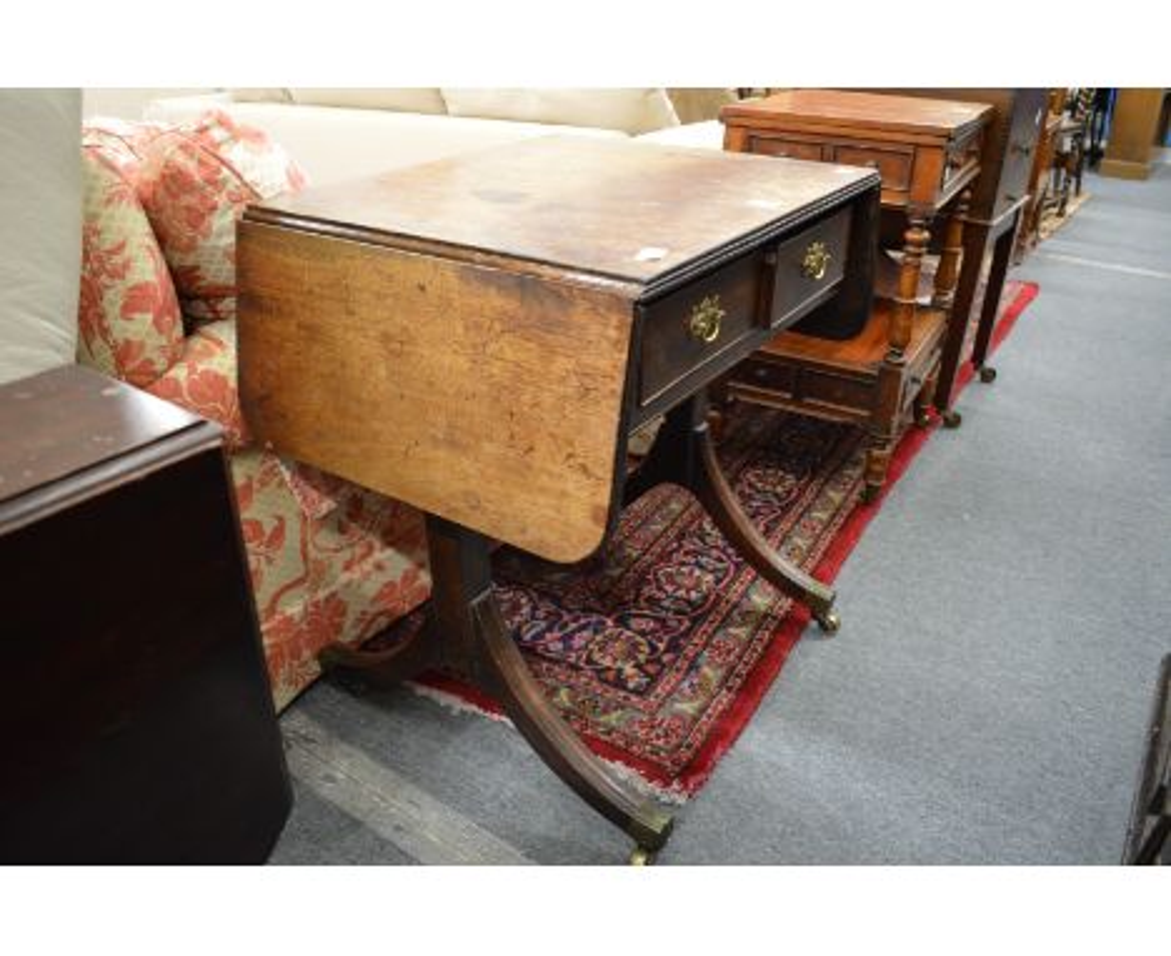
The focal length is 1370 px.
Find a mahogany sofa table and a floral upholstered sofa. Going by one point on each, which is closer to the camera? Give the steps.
Mahogany sofa table: pixel (534, 364), depth ≈ 176.7 cm
Floral upholstered sofa: pixel (193, 369), depth ≈ 206.0 cm
Depths: 176.7 < 206.0
Closer: mahogany sofa table
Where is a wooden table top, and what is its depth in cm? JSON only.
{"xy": [576, 206], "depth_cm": 194.6}
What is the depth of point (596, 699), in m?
2.375
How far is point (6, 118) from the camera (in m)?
1.663
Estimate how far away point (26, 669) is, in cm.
144.2
